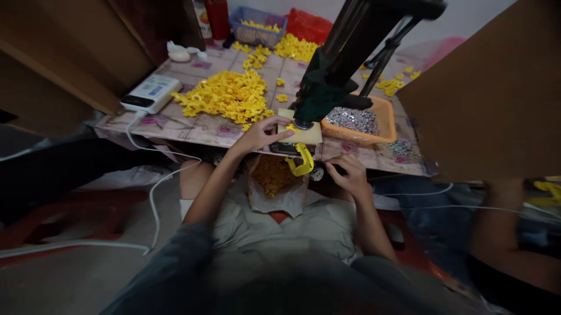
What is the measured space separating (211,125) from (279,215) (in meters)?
0.483

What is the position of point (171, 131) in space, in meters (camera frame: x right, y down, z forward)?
(-0.254, -0.077, 0.327)

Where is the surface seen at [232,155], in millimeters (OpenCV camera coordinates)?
(-94, -1, 287)

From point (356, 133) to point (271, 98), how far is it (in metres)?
0.289

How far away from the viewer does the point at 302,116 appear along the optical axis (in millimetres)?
251

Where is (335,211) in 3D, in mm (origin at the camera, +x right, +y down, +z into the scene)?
(178, 231, 423)

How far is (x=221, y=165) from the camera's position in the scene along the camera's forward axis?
28.9 cm

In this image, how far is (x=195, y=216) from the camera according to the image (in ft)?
0.957

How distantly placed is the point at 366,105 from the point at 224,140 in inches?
12.22

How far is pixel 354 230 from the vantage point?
382mm

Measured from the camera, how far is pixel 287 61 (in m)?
0.539

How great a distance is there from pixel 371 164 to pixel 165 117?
56.7 centimetres

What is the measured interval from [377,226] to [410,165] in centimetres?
26.3

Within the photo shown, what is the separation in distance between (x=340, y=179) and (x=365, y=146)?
0.192 metres

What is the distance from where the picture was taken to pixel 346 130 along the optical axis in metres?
0.356

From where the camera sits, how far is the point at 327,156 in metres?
0.370

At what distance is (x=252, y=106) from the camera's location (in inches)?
14.20

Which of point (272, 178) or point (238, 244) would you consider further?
point (272, 178)

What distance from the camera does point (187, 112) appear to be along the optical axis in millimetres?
342
